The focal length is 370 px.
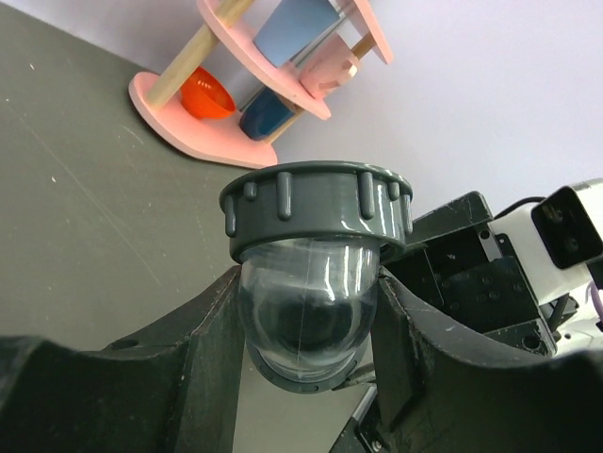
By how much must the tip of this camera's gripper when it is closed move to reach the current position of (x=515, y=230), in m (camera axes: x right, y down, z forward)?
(0.127, -0.017, 0.075)

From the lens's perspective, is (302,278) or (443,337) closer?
(443,337)

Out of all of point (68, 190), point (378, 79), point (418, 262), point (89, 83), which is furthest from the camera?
point (378, 79)

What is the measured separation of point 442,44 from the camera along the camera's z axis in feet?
2.62

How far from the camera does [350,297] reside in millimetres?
115

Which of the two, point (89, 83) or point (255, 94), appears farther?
point (255, 94)

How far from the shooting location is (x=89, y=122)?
0.47 metres

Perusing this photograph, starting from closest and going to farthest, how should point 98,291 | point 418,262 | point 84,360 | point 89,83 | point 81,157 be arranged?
point 84,360
point 418,262
point 98,291
point 81,157
point 89,83

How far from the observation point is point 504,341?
0.658 feet

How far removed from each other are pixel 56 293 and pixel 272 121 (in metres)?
0.59

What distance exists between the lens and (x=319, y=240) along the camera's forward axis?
0.11 metres

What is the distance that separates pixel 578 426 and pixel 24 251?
0.38 meters

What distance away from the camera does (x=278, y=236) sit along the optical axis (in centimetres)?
10.9

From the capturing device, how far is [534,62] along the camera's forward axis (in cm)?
72.6

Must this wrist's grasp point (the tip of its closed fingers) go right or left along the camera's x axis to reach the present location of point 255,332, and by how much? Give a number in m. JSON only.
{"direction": "left", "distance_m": 0.018}

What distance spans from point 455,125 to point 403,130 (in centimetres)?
11.1

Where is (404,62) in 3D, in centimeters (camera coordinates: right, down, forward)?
(22.5, -37.5, 83.6)

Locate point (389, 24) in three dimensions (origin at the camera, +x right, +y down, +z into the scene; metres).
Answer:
(0.194, -0.471, 0.849)

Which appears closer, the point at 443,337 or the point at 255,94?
the point at 443,337

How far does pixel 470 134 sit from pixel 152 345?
2.737 feet

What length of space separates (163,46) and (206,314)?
2.456 ft

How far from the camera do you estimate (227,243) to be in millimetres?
549

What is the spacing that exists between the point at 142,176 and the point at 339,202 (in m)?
0.45

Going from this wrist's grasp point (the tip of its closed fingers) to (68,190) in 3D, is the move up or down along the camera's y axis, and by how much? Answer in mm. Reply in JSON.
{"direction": "up", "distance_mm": 58}

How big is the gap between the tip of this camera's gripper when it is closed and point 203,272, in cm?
35.0

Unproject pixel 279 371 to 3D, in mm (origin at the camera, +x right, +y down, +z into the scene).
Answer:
(-9, 49, 126)

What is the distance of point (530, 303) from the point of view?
0.20m
